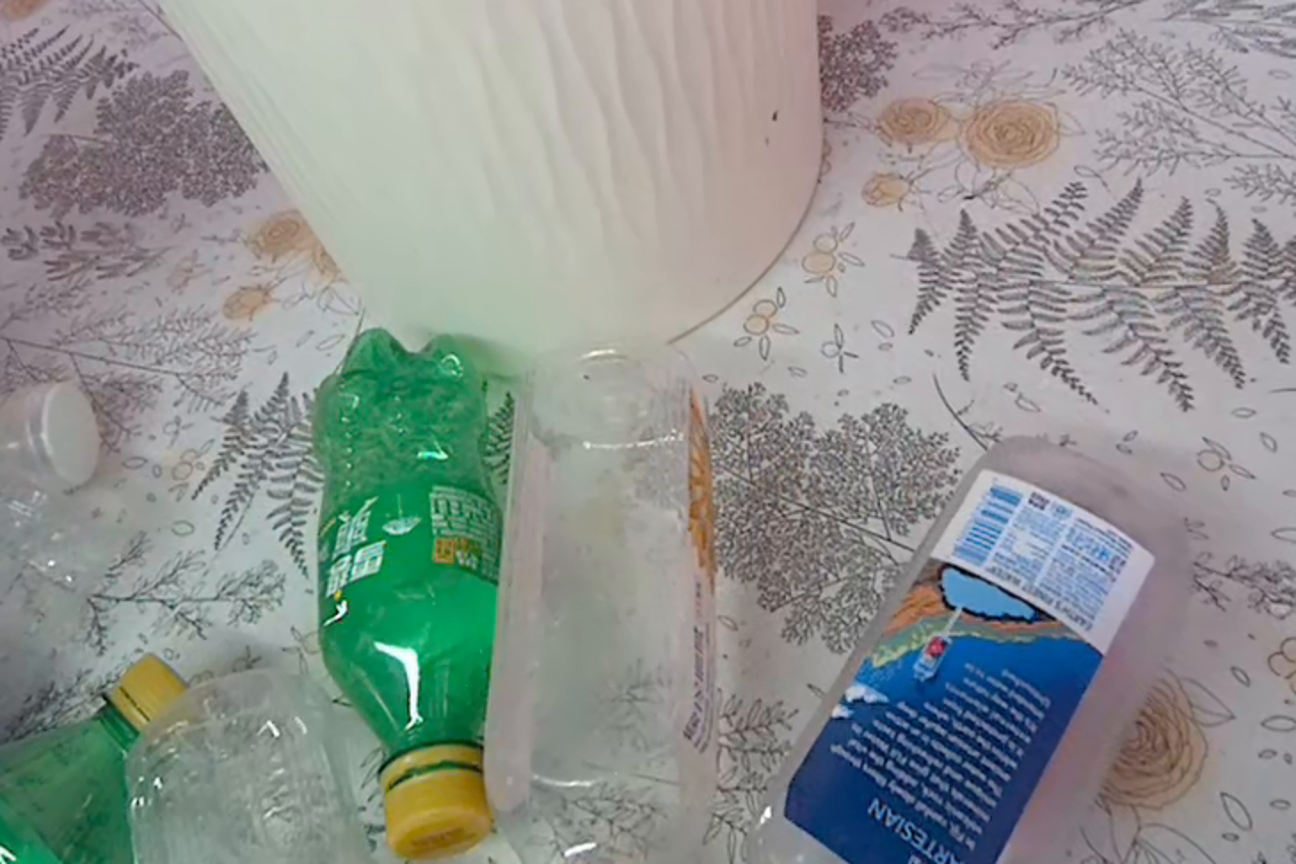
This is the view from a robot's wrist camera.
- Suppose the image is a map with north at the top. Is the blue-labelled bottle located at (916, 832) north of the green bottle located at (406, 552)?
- no
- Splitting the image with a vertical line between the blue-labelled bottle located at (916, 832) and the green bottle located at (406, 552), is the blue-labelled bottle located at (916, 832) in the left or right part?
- right
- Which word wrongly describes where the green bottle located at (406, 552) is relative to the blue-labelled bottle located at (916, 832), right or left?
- right
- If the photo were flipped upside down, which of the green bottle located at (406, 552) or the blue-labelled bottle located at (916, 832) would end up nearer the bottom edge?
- the green bottle
